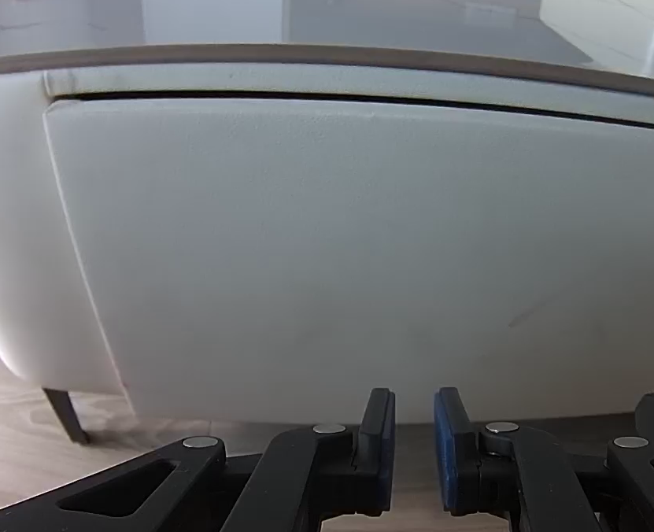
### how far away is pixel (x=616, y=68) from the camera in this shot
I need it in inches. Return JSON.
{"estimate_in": 9}

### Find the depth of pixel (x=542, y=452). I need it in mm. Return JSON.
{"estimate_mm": 90}

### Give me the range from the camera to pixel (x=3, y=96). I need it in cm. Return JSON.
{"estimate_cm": 24}

